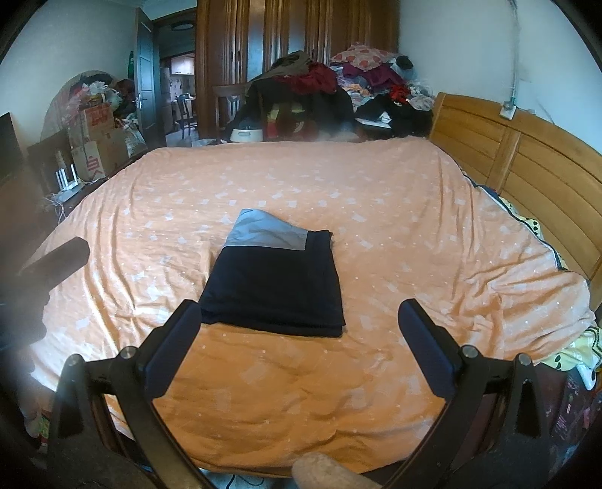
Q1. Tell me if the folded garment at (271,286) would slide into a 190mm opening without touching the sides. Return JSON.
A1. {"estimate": false}

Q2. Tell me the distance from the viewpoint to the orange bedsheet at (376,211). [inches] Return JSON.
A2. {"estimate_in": 27.5}

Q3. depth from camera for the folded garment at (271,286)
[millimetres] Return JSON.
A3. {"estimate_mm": 430}

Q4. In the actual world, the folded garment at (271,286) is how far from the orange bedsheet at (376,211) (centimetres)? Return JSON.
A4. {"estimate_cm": 43.8}

